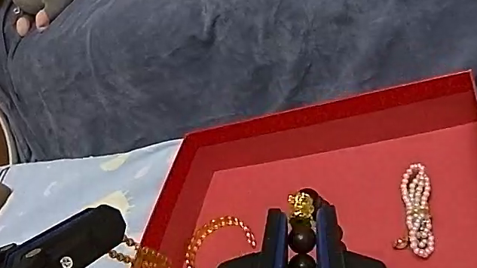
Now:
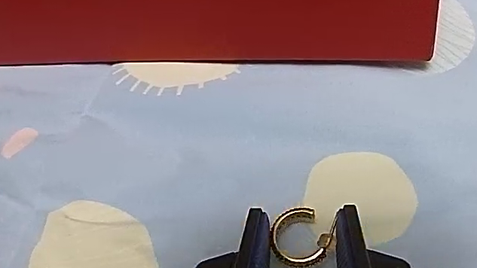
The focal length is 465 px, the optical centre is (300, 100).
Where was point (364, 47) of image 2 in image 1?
out of view
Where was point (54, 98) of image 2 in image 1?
out of view
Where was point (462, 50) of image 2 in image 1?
out of view
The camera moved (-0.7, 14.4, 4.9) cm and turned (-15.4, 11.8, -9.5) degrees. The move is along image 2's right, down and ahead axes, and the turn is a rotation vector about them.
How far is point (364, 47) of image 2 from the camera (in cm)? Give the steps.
Same point in image 1: out of view, so can't triangulate
Estimated depth: about 16.0 cm
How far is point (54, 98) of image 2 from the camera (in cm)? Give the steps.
Same point in image 1: out of view, so can't triangulate
Estimated depth: about 18.1 cm
